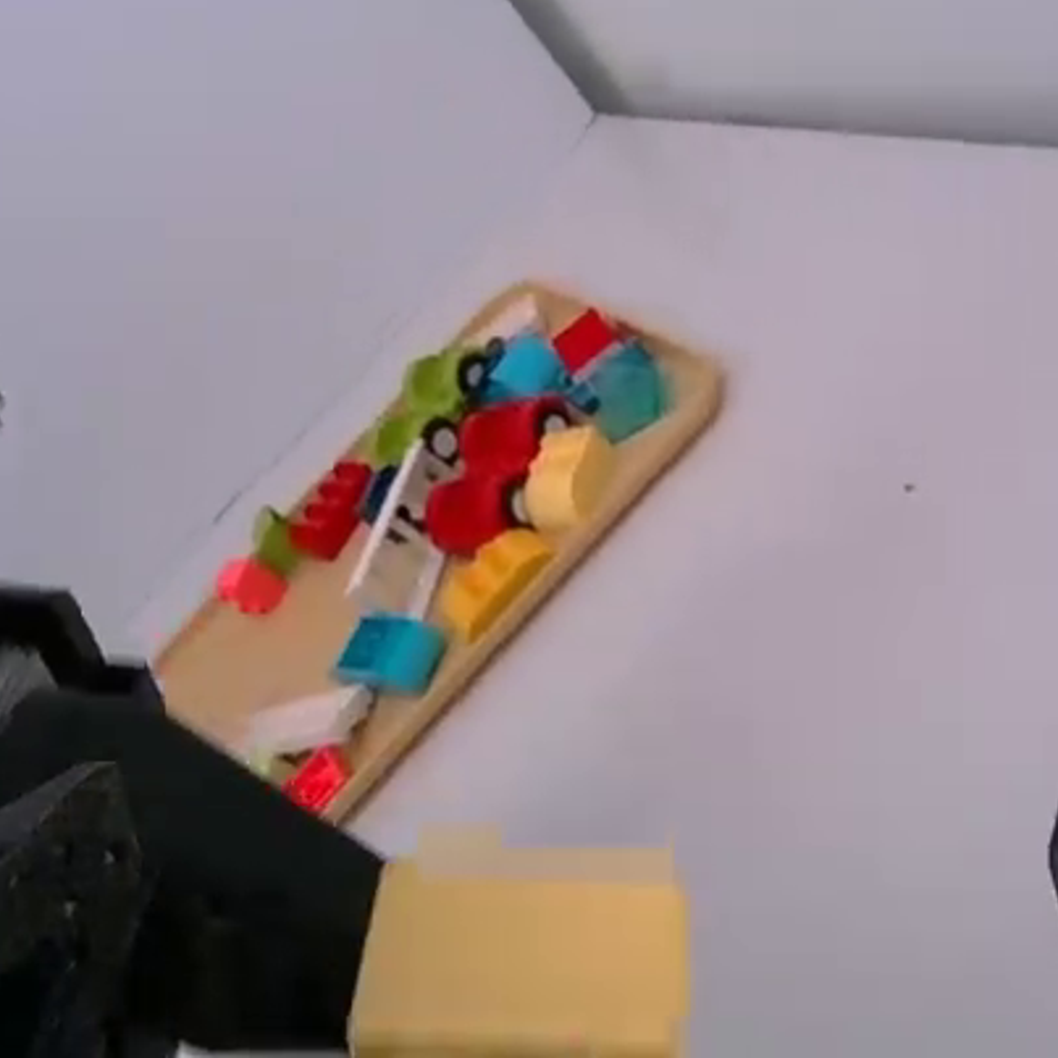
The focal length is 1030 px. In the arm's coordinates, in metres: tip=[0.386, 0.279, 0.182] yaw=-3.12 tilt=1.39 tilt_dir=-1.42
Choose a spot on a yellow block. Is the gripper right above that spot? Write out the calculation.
Yellow block: at (521, 954)
Going straight down, the gripper lands at: (697, 893)
Offset right in the picture ~ -0.017 m
Offset up in the picture ~ -0.004 m
Picture right, in the arm's axes = (cos(yaw), sin(yaw)) = (cos(-3.12), sin(-3.12)) = (-1.000, -0.022)
Picture up, in the arm's axes = (-sin(yaw), cos(yaw)) = (0.022, -1.000)
Move = offset right * picture right + offset up * picture up = -0.017 * (-1.000, -0.022) + (-0.004) * (0.022, -1.000) = (0.017, 0.004) m
New position = tip + move = (0.386, 0.279) + (0.017, 0.004) = (0.403, 0.283) m
Distance to move = sqrt(0.017**2 + 0.004**2) = 0.017 m
Lined up (within 0.02 m)? 0.017 < 0.02, so yes
